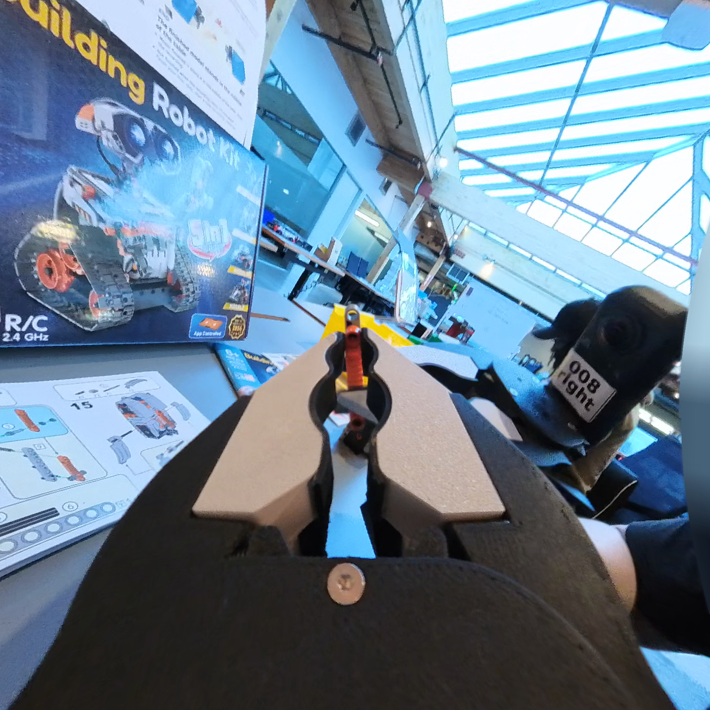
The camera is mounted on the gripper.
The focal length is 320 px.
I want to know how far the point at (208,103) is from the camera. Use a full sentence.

From the viewpoint of this photo, the point at (208,103) is 39.0 centimeters away.

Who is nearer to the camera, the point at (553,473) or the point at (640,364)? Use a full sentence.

Of the point at (553,473) and the point at (640,364), the camera is closer to the point at (640,364).

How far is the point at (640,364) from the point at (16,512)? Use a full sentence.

As the crow flies, the point at (640,364) to the point at (16,512) is 31.3 centimeters.

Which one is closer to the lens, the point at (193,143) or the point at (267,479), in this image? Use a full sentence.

The nearer to the camera, of the point at (193,143) and the point at (267,479), is the point at (267,479).

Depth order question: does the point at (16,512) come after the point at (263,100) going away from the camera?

no

